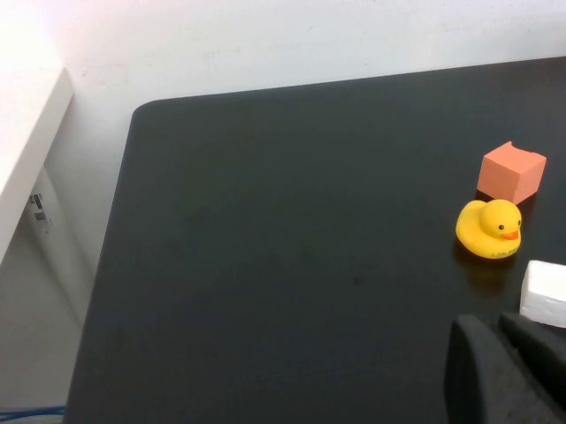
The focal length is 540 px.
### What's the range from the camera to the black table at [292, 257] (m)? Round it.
~0.44 meters

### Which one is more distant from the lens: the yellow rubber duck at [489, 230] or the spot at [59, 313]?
the spot at [59, 313]

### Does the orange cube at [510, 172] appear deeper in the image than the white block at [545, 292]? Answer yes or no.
yes

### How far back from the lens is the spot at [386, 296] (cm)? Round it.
~40 centimeters

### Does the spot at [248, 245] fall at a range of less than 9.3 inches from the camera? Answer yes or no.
no

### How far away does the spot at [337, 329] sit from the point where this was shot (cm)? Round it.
~38 centimeters

